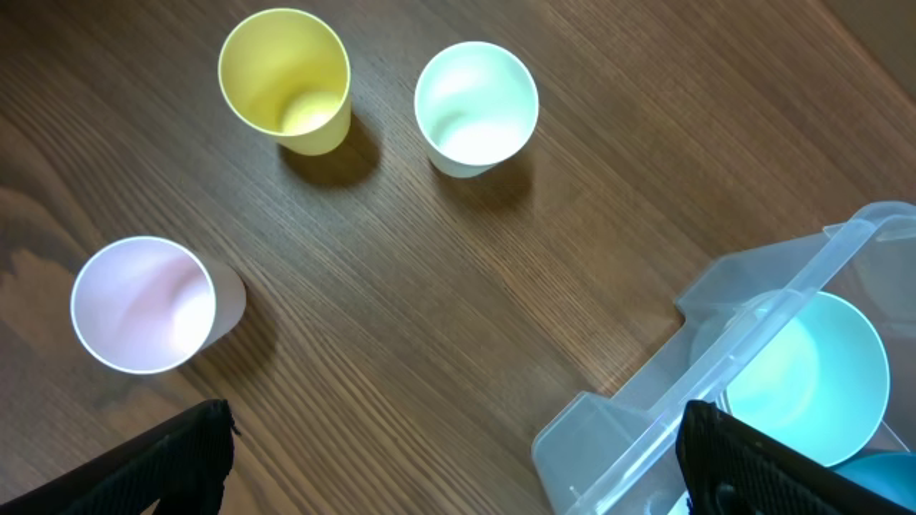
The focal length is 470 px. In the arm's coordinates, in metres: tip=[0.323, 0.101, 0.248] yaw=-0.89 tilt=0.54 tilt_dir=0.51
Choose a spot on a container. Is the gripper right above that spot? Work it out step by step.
Container: pixel (616, 464)
Spot straight below the gripper: (421, 327)
Error right in the picture ≈ 0.095 m
Error up in the picture ≈ -0.059 m
Picture right, in the arm's axes = (cos(yaw), sin(yaw)) = (cos(-0.89), sin(-0.89)) = (0.629, -0.777)
Picture up, in the arm's axes = (-sin(yaw), cos(yaw)) = (0.777, 0.629)
Move = error right * picture right + error up * picture up = 0.095 * (0.629, -0.777) + (-0.059) * (0.777, 0.629) = (0.014, -0.111) m
New position = tip + move = (0.323, 0.101) + (0.014, -0.111) = (0.337, -0.010) m
Length of the move = sqrt(0.014^2 + (-0.111)^2) = 0.112 m
Lined up (within 0.02 m)? 0.112 >= 0.02, so no
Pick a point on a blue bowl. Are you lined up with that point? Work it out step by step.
Blue bowl: pixel (882, 472)
Spot straight below the gripper: (421, 327)
Error right in the picture ≈ 0.315 m
Error up in the picture ≈ -0.094 m
Picture right, in the arm's axes = (cos(yaw), sin(yaw)) = (cos(-0.89), sin(-0.89)) = (0.629, -0.777)
Picture up, in the arm's axes = (-sin(yaw), cos(yaw)) = (0.777, 0.629)
Move = error right * picture right + error up * picture up = 0.315 * (0.629, -0.777) + (-0.094) * (0.777, 0.629) = (0.125, -0.304) m
New position = tip + move = (0.323, 0.101) + (0.125, -0.304) = (0.448, -0.203) m
Length of the move = sqrt(0.125^2 + (-0.304)^2) = 0.329 m
Lined up (within 0.02 m)? 0.329 >= 0.02, so no
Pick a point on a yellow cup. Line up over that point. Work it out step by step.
Yellow cup: pixel (284, 63)
Spot straight below the gripper: (421, 327)
Error right in the picture ≈ -0.098 m
Error up in the picture ≈ 0.181 m
Picture right, in the arm's axes = (cos(yaw), sin(yaw)) = (cos(-0.89), sin(-0.89)) = (0.629, -0.777)
Picture up, in the arm's axes = (-sin(yaw), cos(yaw)) = (0.777, 0.629)
Move = error right * picture right + error up * picture up = -0.098 * (0.629, -0.777) + 0.181 * (0.777, 0.629) = (0.079, 0.190) m
New position = tip + move = (0.323, 0.101) + (0.079, 0.190) = (0.402, 0.291) m
Length of the move = sqrt(0.079^2 + 0.190^2) = 0.206 m
Already lined up (within 0.02 m)? 0.206 >= 0.02, so no
